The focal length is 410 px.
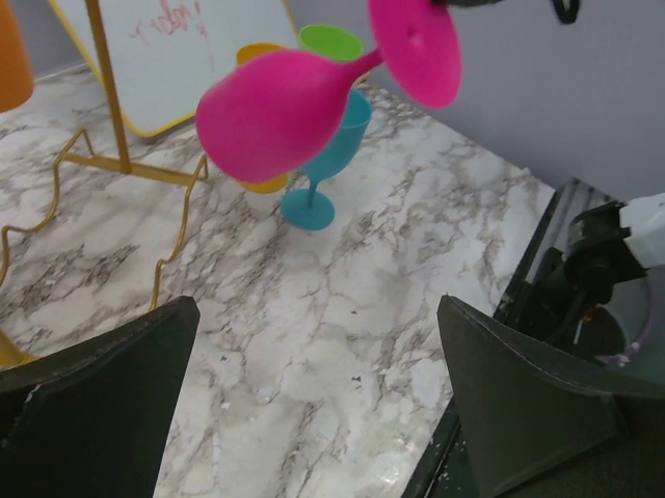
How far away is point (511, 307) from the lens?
0.531 metres

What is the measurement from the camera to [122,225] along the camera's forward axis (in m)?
0.473

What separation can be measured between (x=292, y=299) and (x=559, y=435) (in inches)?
15.91

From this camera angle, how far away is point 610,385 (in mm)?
69

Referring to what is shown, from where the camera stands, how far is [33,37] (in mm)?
566

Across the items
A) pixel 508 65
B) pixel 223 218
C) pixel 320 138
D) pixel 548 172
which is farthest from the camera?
pixel 548 172

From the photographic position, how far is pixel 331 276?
1.626 ft

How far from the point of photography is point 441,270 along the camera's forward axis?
54.1cm

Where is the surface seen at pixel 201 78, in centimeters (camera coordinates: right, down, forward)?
(-19.6, -25.6, 58.8)

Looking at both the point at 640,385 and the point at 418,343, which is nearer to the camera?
the point at 640,385

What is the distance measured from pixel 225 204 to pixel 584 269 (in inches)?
16.90

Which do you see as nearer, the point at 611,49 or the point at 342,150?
the point at 342,150

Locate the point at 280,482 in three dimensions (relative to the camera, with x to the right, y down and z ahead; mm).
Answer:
(-49, 200, 352)

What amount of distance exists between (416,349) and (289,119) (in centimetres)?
30.9

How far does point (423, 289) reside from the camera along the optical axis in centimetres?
51.5

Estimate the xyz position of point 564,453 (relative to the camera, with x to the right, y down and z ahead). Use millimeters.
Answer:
(39, 34, 69)

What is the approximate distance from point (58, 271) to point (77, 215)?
0.258 feet

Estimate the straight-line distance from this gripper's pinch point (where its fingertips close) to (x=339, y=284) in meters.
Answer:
0.342

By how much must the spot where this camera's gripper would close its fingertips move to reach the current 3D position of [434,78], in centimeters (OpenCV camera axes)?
(5.7, -10.8, 5.7)

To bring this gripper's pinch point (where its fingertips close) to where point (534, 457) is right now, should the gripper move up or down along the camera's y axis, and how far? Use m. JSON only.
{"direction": "down", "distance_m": 0.021}

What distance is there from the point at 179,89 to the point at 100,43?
0.744 feet

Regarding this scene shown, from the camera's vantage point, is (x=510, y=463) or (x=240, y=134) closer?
(x=510, y=463)

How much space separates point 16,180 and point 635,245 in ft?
2.268

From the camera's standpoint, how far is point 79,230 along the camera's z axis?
45.6 centimetres

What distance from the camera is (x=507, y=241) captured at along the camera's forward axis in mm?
605

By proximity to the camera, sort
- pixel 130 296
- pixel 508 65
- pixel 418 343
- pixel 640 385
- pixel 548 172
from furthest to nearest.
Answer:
pixel 548 172, pixel 508 65, pixel 418 343, pixel 130 296, pixel 640 385

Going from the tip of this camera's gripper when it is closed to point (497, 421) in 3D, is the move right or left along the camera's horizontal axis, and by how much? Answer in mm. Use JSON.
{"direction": "right", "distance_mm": 46}
